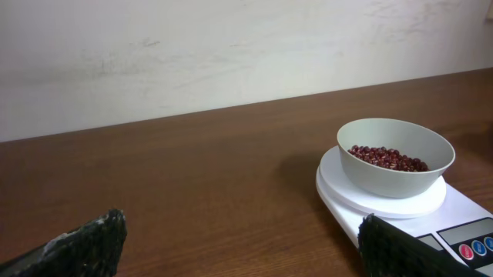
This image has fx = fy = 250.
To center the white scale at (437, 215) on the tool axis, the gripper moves 0.21 m to the right and 0.12 m down.
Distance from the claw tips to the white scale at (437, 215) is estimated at 0.28 m.
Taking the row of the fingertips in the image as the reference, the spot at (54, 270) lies below it.
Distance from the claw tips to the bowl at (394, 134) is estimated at 0.31 m.
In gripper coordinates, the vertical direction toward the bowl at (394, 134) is down.
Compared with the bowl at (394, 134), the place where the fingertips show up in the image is lower.
